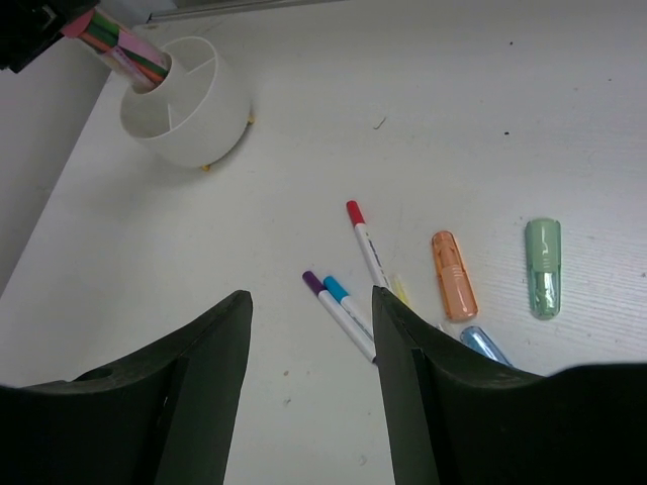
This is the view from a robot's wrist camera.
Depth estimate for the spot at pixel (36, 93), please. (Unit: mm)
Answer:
about 691 millimetres
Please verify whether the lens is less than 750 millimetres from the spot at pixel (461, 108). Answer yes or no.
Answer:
yes
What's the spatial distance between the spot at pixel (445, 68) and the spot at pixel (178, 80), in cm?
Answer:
about 30.3 centimetres
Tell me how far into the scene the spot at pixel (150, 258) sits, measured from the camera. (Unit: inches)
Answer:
about 20.8 inches
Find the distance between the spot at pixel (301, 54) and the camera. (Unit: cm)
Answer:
about 54.6 centimetres
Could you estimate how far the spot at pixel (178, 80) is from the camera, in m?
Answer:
about 0.449 metres
